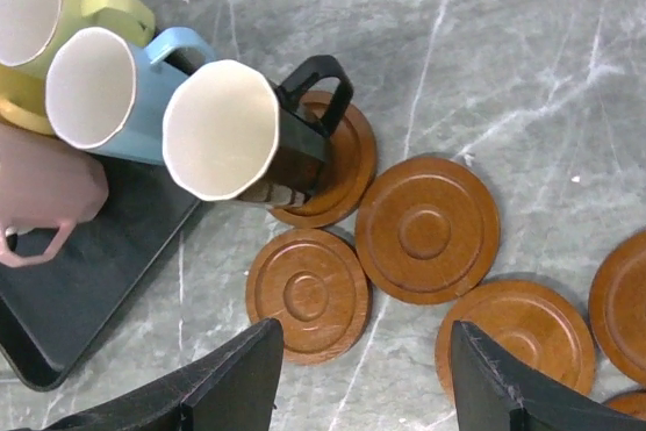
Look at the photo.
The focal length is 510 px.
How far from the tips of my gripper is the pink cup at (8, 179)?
15 inches.
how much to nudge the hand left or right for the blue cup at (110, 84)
7 inches to the left.
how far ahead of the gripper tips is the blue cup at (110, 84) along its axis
9 inches.
